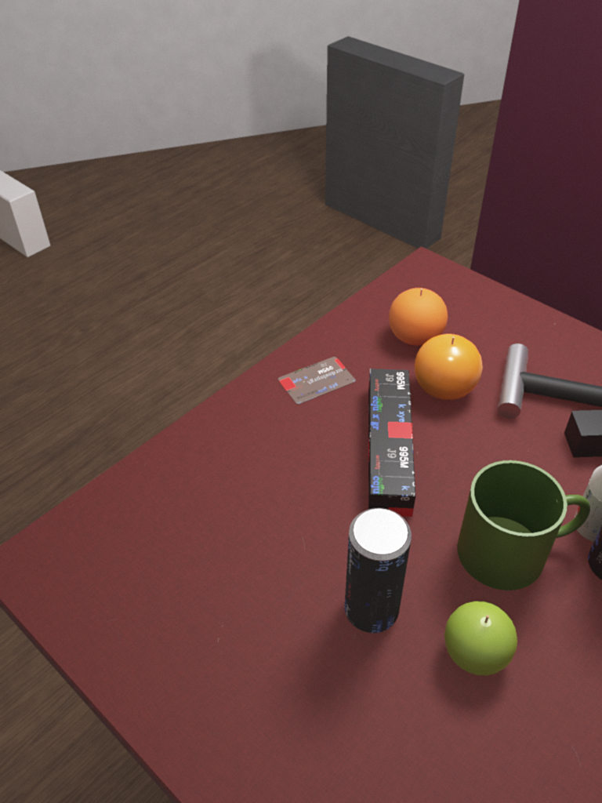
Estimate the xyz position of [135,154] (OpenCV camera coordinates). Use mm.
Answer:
(-676, -1006, 3053)

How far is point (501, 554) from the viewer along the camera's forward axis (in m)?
0.704

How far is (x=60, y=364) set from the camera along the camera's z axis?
2175mm

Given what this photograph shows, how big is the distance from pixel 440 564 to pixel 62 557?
39.0cm

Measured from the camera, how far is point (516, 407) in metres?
0.890

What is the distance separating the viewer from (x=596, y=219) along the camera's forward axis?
114.7 centimetres

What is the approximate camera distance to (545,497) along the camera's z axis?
742 millimetres

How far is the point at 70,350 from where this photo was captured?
2.216m

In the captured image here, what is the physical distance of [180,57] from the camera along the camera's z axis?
2.859m

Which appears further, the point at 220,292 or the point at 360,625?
the point at 220,292

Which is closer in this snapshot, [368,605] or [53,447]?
[368,605]

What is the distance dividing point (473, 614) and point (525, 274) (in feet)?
2.583

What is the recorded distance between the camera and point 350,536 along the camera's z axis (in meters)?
0.635

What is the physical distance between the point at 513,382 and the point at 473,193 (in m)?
2.085

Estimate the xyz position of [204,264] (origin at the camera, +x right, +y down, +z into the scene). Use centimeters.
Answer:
(-32.5, -45.9, 251.3)

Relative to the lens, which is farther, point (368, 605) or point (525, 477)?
point (525, 477)

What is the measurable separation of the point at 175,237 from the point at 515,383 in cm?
193.7
